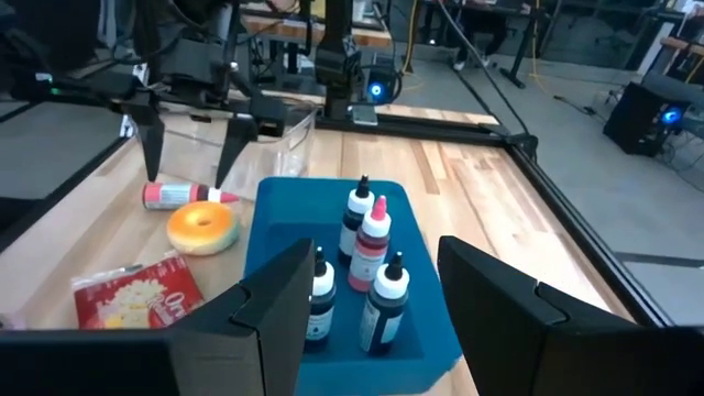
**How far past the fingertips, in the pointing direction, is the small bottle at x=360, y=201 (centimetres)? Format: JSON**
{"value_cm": 25.9}

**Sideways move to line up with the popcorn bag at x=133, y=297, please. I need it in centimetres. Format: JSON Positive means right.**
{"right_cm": -22.2}

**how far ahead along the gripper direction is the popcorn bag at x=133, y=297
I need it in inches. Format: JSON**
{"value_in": 7.5}

